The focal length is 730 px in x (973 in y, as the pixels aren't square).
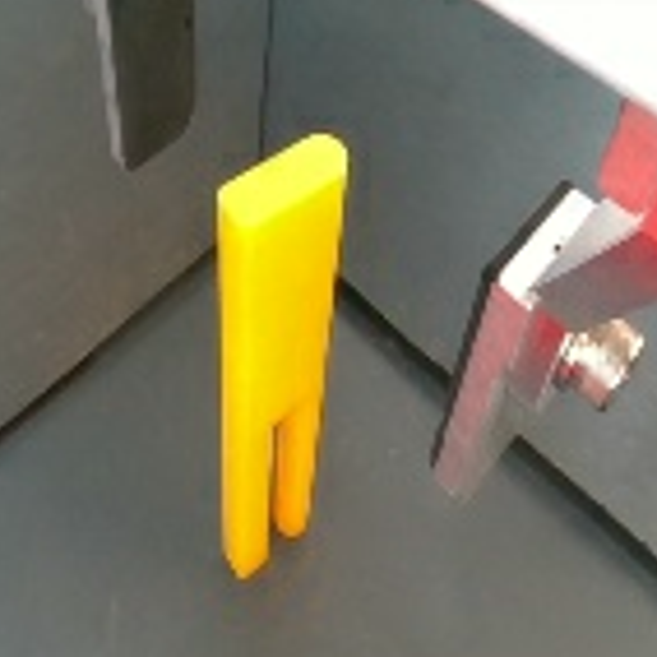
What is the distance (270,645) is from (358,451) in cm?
8.6

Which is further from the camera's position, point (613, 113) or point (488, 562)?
point (613, 113)

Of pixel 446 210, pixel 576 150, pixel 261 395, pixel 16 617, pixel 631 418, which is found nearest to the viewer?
pixel 261 395

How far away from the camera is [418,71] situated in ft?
1.264

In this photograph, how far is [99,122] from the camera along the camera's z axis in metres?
0.357

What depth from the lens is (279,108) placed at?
41.7 cm

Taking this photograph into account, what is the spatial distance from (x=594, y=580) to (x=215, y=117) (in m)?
0.256

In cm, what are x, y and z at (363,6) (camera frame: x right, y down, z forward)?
(1.7, -12.7, 40.1)

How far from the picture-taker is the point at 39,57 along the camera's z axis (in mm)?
340

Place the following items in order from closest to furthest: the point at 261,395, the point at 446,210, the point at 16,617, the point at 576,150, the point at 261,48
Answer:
the point at 261,395 → the point at 16,617 → the point at 576,150 → the point at 446,210 → the point at 261,48

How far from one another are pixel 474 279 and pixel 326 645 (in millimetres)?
152

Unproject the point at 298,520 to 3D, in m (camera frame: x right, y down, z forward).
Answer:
(-0.013, 0.062, 0.309)

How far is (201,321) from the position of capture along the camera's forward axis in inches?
14.91

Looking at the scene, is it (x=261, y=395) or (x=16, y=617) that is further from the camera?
(x=16, y=617)

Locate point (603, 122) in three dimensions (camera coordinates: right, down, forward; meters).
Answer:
(0.121, -0.068, 0.345)

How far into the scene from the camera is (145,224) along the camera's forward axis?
1.217 ft

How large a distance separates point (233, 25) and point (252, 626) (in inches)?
9.72

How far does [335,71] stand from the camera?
40.5cm

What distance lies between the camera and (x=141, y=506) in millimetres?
318

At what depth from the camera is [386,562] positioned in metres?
0.317

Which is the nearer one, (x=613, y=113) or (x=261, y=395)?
(x=261, y=395)

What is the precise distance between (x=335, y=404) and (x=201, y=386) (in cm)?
6.7

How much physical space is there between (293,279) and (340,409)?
145 millimetres
